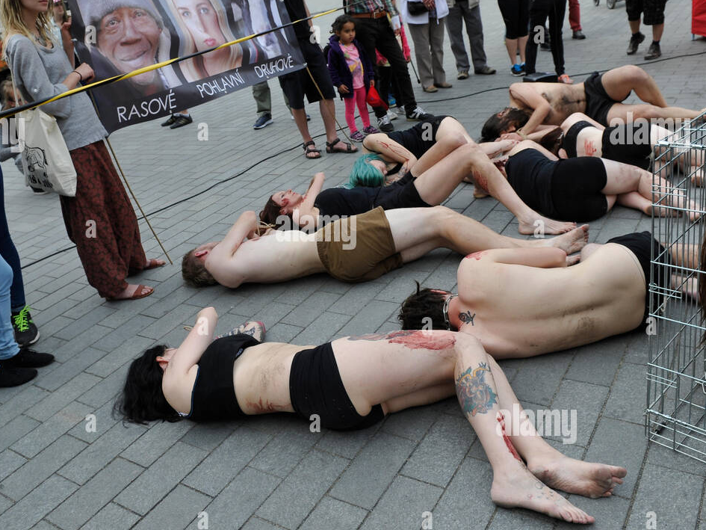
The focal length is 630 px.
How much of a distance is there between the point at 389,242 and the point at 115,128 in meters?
2.24

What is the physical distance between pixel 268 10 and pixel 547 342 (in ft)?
15.3

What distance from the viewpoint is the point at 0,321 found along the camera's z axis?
3558mm

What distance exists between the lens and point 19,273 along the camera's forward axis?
4198mm

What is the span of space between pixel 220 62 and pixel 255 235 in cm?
201

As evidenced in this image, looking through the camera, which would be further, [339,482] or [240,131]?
[240,131]

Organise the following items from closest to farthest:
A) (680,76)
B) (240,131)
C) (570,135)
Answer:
(570,135) → (680,76) → (240,131)

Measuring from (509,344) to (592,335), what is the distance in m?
0.39

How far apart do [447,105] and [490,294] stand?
224 inches

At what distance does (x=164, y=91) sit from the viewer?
4.91 meters

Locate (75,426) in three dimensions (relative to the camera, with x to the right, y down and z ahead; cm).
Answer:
(-142, 83, 313)

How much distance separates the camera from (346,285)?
13.5 ft

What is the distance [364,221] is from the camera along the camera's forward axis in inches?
156

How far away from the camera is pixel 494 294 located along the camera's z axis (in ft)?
9.06

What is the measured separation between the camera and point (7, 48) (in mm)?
3745

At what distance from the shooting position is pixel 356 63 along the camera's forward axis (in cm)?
698

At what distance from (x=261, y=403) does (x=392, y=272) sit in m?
1.63

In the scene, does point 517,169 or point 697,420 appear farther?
point 517,169

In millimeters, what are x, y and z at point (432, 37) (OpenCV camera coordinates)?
(1069, -3094, 8611)

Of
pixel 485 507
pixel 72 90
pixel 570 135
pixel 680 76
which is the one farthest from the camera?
pixel 680 76

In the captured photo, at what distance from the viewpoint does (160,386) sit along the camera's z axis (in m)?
3.00

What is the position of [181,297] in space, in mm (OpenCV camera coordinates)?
(-1214, 227, 4353)
